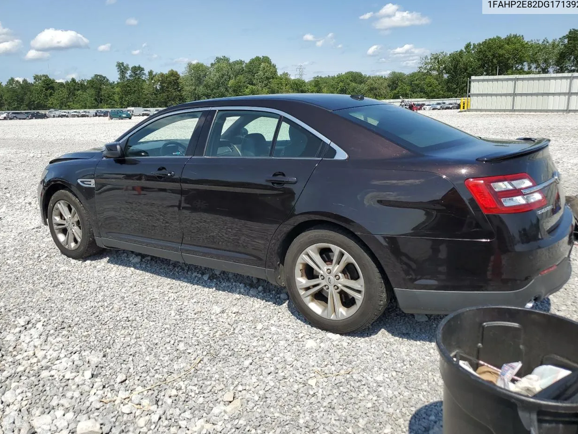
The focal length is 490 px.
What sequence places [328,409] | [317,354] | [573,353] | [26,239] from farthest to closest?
[26,239] > [317,354] > [328,409] > [573,353]

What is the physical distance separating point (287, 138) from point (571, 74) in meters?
29.4

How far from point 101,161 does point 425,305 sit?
3.55m

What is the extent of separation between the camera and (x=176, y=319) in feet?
13.3

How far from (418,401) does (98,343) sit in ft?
7.70

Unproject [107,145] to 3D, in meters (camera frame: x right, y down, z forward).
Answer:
(-1.80, -0.70, 4.87)

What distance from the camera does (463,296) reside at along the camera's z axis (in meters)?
3.08

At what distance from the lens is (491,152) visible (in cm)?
321

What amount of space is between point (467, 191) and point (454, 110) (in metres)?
41.4

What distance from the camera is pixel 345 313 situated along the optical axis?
11.7 ft

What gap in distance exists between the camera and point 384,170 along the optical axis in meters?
3.25

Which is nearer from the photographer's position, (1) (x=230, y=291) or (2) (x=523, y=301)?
(2) (x=523, y=301)

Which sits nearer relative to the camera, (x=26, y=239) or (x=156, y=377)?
(x=156, y=377)

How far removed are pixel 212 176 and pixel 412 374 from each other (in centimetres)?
217

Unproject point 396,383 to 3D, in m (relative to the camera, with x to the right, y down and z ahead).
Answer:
(0.67, 1.04, 3.06)

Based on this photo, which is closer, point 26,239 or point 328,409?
point 328,409

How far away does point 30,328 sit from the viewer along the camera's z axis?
4.02 m

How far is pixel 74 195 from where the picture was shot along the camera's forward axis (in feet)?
17.6

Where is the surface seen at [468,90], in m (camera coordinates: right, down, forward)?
(13.72, -9.64, 37.44)

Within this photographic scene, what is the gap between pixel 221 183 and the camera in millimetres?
4030

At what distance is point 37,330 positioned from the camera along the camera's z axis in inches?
157

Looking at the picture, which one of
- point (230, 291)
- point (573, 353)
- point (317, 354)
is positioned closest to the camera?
point (573, 353)

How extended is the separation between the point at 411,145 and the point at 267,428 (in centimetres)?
202
